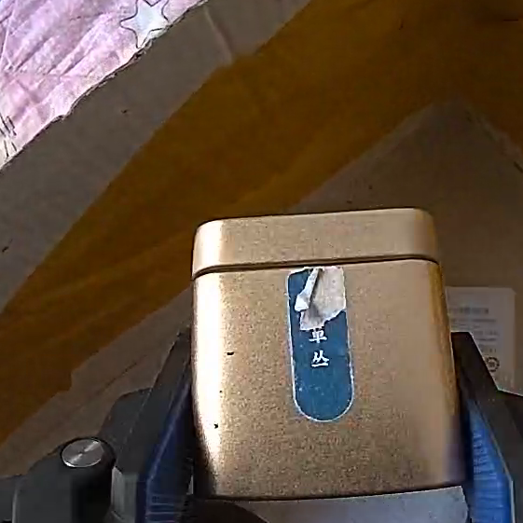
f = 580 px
the gold tin aperture needed: 4.4cm
lens-to-metal lid distance: 10.3cm
the gold tin depth from viewpoint: 9.0cm
